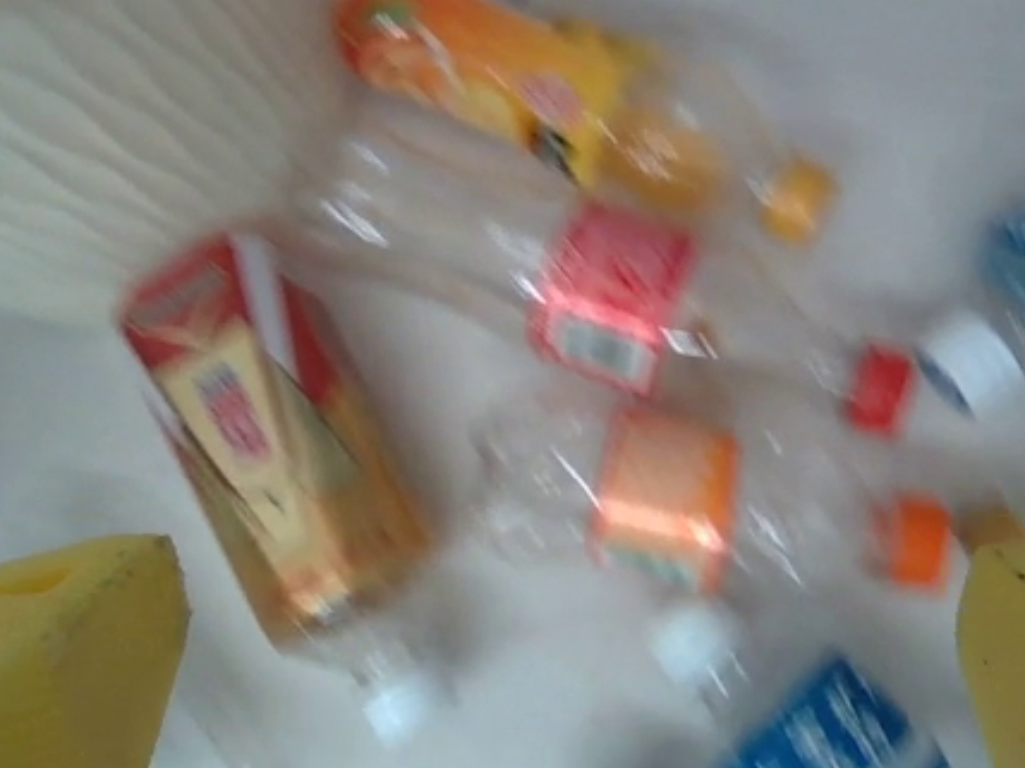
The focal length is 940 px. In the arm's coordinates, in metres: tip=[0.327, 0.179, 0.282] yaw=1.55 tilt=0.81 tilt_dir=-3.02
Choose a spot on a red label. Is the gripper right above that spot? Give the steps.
Red label: pixel (619, 271)
Spot straight below the gripper: (667, 576)
Error right in the picture ≈ -0.012 m
Error up in the picture ≈ 0.097 m
Picture right, in the arm's axes = (cos(yaw), sin(yaw)) = (cos(1.55), sin(1.55)) = (0.021, 1.000)
Picture up, in the arm's axes = (-sin(yaw), cos(yaw)) = (-1.000, 0.021)
Move = error right × picture right + error up × picture up = -0.012 × (0.021, 1.000) + 0.097 × (-1.000, 0.021) = (-0.097, -0.010) m
New position = tip + move = (0.327, 0.179) + (-0.097, -0.010) = (0.230, 0.169) m
Length of the move = √((-0.097)² + (-0.010)²) = 0.098 m
Lined up (within 0.02 m)? 0.098 ≥ 0.02, so no
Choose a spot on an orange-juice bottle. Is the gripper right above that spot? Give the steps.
Orange-juice bottle: pixel (628, 118)
Spot straight below the gripper: (667, 576)
Error right in the picture ≈ -0.008 m
Error up in the picture ≈ 0.157 m
Picture right, in the arm's axes = (cos(yaw), sin(yaw)) = (cos(1.55), sin(1.55)) = (0.021, 1.000)
Picture up, in the arm's axes = (-sin(yaw), cos(yaw)) = (-1.000, 0.021)
Move = error right × picture right + error up × picture up = -0.008 × (0.021, 1.000) + 0.157 × (-1.000, 0.021) = (-0.157, -0.005) m
New position = tip + move = (0.327, 0.179) + (-0.157, -0.005) = (0.170, 0.174) m
Length of the move = √((-0.157)² + (-0.005)²) = 0.157 m
Lined up (within 0.02 m)? 0.157 ≥ 0.02, so no
